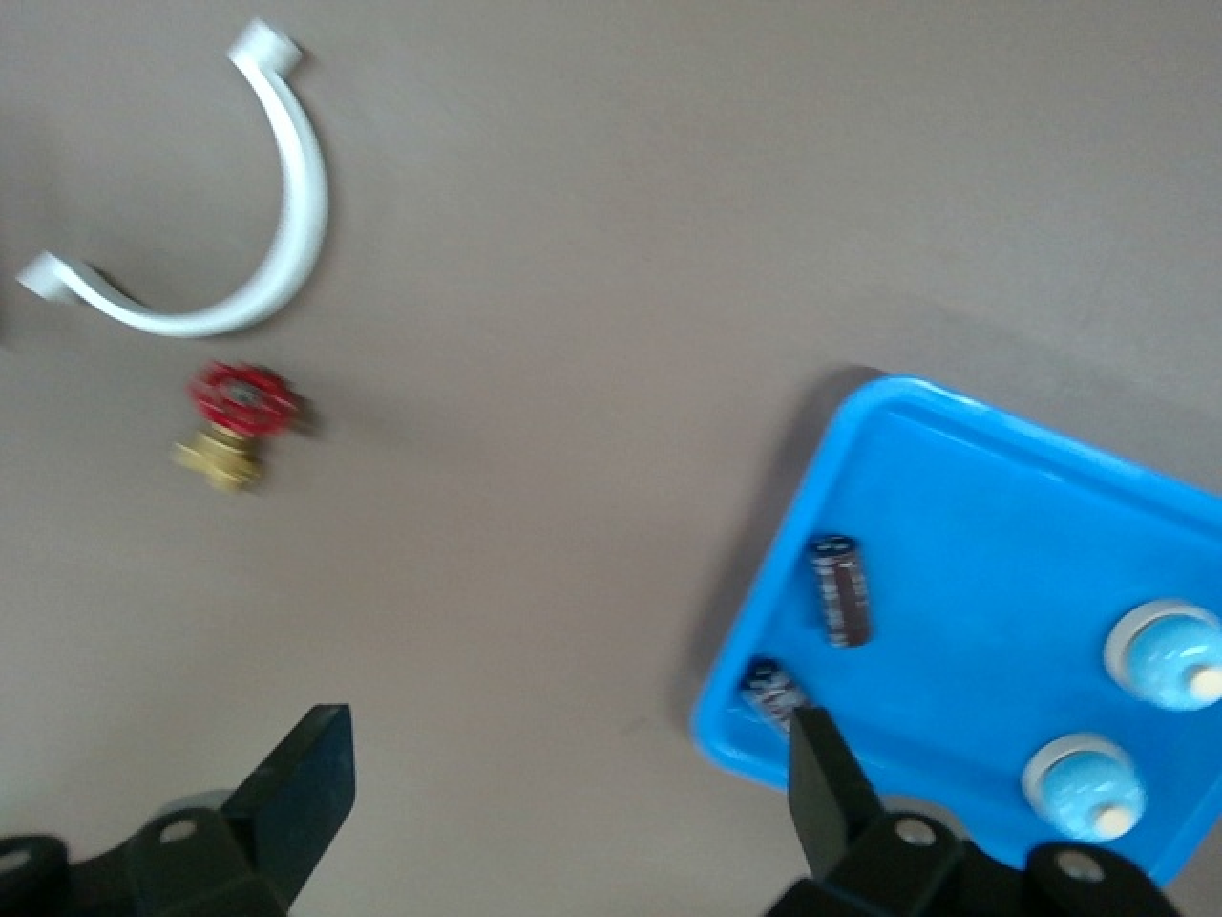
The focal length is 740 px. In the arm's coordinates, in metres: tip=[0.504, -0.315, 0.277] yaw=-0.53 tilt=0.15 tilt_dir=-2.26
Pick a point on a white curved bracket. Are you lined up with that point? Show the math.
White curved bracket: at (264, 56)
Spot straight below the gripper: (610, 459)
Gap right in the picture ≈ -0.171 m
Gap up in the picture ≈ 0.219 m
Picture right, in the arm's axes = (cos(yaw), sin(yaw)) = (cos(-0.53), sin(-0.53)) = (0.863, -0.506)
Picture up, in the arm's axes = (-sin(yaw), cos(yaw)) = (0.506, 0.863)
Move = gap right · picture right + gap up · picture up = -0.171 · (0.863, -0.506) + 0.219 · (0.506, 0.863) = (-0.037, 0.276) m
Goal = tip + move = (0.504, -0.315) + (-0.037, 0.276) = (0.467, -0.039) m
Distance to move = √((-0.037)² + 0.276²) = 0.278 m
Lined up (within 0.02 m)? 0.278 ≥ 0.02, so no
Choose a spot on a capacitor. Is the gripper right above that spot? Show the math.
Capacitor: at (833, 553)
Spot straight below the gripper: (610, 459)
Gap right in the picture ≈ 0.127 m
Gap up in the picture ≈ -0.051 m
Picture right, in the arm's axes = (cos(yaw), sin(yaw)) = (cos(-0.53), sin(-0.53)) = (0.863, -0.506)
Picture up, in the arm's axes = (-sin(yaw), cos(yaw)) = (0.506, 0.863)
Move = gap right · picture right + gap up · picture up = 0.127 · (0.863, -0.506) + (-0.051) · (0.506, 0.863) = (0.084, -0.108) m
Goal = tip + move = (0.504, -0.315) + (0.084, -0.108) = (0.588, -0.423) m
Distance to move = √(0.084² + (-0.108)²) = 0.137 m
Lined up (within 0.02 m)? 0.137 ≥ 0.02, so no
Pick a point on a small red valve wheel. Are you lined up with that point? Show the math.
Small red valve wheel: at (249, 405)
Spot straight below the gripper: (610, 459)
Gap right in the picture ≈ -0.197 m
Gap up in the picture ≈ 0.042 m
Picture right, in the arm's axes = (cos(yaw), sin(yaw)) = (cos(-0.53), sin(-0.53)) = (0.863, -0.506)
Picture up, in the arm's axes = (-sin(yaw), cos(yaw)) = (0.506, 0.863)
Move = gap right · picture right + gap up · picture up = -0.197 · (0.863, -0.506) + 0.042 · (0.506, 0.863) = (-0.149, 0.136) m
Goal = tip + move = (0.504, -0.315) + (-0.149, 0.136) = (0.355, -0.179) m
Distance to move = √((-0.149)² + 0.136²) = 0.202 m
Lined up (within 0.02 m)? 0.202 ≥ 0.02, so no
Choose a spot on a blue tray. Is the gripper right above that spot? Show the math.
Blue tray: at (1012, 539)
Spot straight below the gripper: (610, 459)
Gap right in the picture ≈ 0.241 m
Gap up in the picture ≈ -0.052 m
Picture right, in the arm's axes = (cos(yaw), sin(yaw)) = (cos(-0.53), sin(-0.53)) = (0.863, -0.506)
Picture up, in the arm's axes = (-sin(yaw), cos(yaw)) = (0.506, 0.863)
Move = gap right · picture right + gap up · picture up = 0.241 · (0.863, -0.506) + (-0.052) · (0.506, 0.863) = (0.182, -0.167) m
Goal = tip + move = (0.504, -0.315) + (0.182, -0.167) = (0.686, -0.482) m
Distance to move = √(0.182² + (-0.167)²) = 0.247 m
Lined up (within 0.02 m)? 0.247 ≥ 0.02, so no
